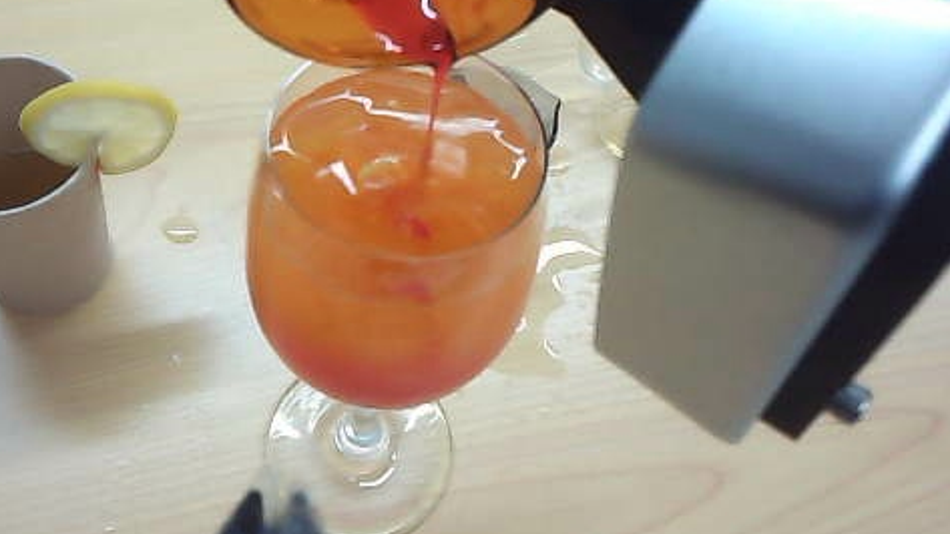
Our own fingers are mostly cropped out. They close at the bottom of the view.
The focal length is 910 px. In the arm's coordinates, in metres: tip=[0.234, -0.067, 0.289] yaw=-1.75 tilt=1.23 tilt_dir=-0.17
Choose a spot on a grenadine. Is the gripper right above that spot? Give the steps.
Grenadine: at (442, 47)
Going straight down, the gripper lands: below the picture
Offset right in the picture ≈ 0.022 m
Offset up in the picture ≈ 0.090 m
Picture right, in the arm's axes = (cos(yaw), sin(yaw)) = (cos(-1.75), sin(-1.75)) = (-0.178, -0.984)
Picture up, in the arm's axes = (-sin(yaw), cos(yaw)) = (0.984, -0.178)
Move = offset right × picture right + offset up × picture up = 0.022 × (-0.178, -0.984) + 0.090 × (0.984, -0.178) = (0.085, -0.038) m
Target = tip + move = (0.234, -0.067) + (0.085, -0.038) = (0.319, -0.105) m
Length of the move = √(0.085² + (-0.038)²) = 0.093 m
Lined up (within 0.02 m)? 0.093 ≥ 0.02, so no
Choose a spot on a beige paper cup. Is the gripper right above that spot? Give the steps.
Beige paper cup: at (5, 173)
Going straight down, the gripper lands: below the picture
Offset right in the picture ≈ -0.145 m
Offset up in the picture ≈ 0.216 m
Picture right, in the arm's axes = (cos(yaw), sin(yaw)) = (cos(-1.75), sin(-1.75)) = (-0.178, -0.984)
Picture up, in the arm's axes = (-sin(yaw), cos(yaw)) = (0.984, -0.178)
Move = offset right × picture right + offset up × picture up = -0.145 × (-0.178, -0.984) + 0.216 × (0.984, -0.178) = (0.238, 0.104) m
Target = tip + move = (0.234, -0.067) + (0.238, 0.104) = (0.472, 0.037) m
Length of the move = √(0.238² + 0.104²) = 0.260 m
Lined up (within 0.02 m)? 0.260 ≥ 0.02, so no
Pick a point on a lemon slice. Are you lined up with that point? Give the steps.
Lemon slice: at (99, 125)
Going straight down, the gripper lands: below the picture
Offset right in the picture ≈ -0.087 m
Offset up in the picture ≈ 0.190 m
Picture right, in the arm's axes = (cos(yaw), sin(yaw)) = (cos(-1.75), sin(-1.75)) = (-0.178, -0.984)
Picture up, in the arm's axes = (-sin(yaw), cos(yaw)) = (0.984, -0.178)
Move = offset right × picture right + offset up × picture up = -0.087 × (-0.178, -0.984) + 0.190 × (0.984, -0.178) = (0.202, 0.052) m
Target = tip + move = (0.234, -0.067) + (0.202, 0.052) = (0.436, -0.015) m
Length of the move = √(0.202² + 0.052²) = 0.209 m
Lined up (within 0.02 m)? 0.209 ≥ 0.02, so no
